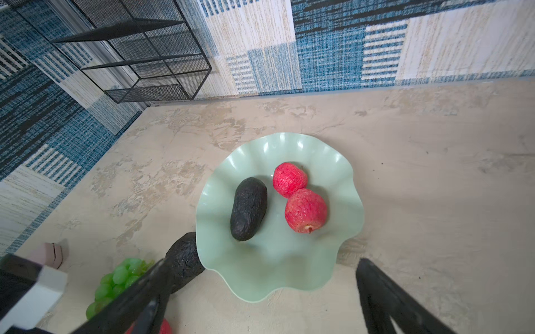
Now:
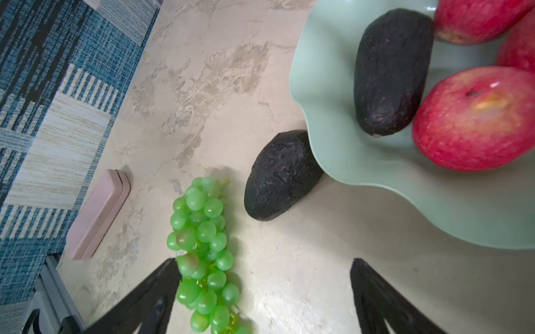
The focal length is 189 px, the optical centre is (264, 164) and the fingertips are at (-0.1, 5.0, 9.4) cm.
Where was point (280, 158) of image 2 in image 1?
[180, 250]
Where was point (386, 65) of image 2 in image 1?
[240, 206]
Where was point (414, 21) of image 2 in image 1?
[255, 187]
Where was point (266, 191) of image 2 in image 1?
[170, 270]
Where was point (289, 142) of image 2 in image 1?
[187, 240]
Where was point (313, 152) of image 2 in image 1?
[197, 249]
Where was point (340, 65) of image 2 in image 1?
[229, 196]
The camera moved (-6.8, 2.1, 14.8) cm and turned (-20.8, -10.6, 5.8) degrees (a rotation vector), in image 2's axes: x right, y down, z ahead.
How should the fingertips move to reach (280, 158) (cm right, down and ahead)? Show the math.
Same point in image 1: (180, 250)
Lens distortion: small
With the camera's turn undone = (180, 250) rotated by (20.8, 10.6, -5.8) degrees = (229, 179)
Shift in x = 229 - 280 = -51 px
Pixels from centre = 229 - 264 = -35 px
Depth = (focal length * move right - pixels from centre * move ahead) / shift = (189 * (-6.8) - (-35) * 14.8) / (-51) = (-1285.2 - (-518)) / (-51) = -767.2 / (-51) = 15.0 cm
Right of the camera = (x - centre x) * depth / focal length = (280 - 264) * 15.0 / 189 = 1.3 cm
Down from the camera = (y - centre y) * depth / focal length = (158 - 164) * 15.0 / 189 = -0.5 cm
From the fingertips = (right, down, depth) - fingertips = (1.3, -0.5, 15.0) - (-0.1, 5.0, 9.4) = (1.4, -5.5, 5.6) cm
Between the fingers? no
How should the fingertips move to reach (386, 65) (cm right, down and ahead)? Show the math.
Same point in image 1: (240, 206)
Lens distortion: small
With the camera's turn undone = (240, 206) rotated by (20.8, 10.6, -5.8) degrees = (276, 137)
Shift in x = 276 - 386 = -110 px
Pixels from centre = 276 - 264 = 12 px
Depth = (focal length * move right - pixels from centre * move ahead) / shift = (189 * (-6.8) - 12 * 14.8) / (-110) = (-1285.2 - 177.6) / (-110) = -1462.8 / (-110) = 13.3 cm
Right of the camera ~ 8.6 cm
Down from the camera ~ -6.6 cm
From the fingertips = (right, down, depth) - fingertips = (8.6, -6.6, 13.3) - (-0.1, 5.0, 9.4) = (8.7, -11.6, 3.9) cm
Between the fingers? no
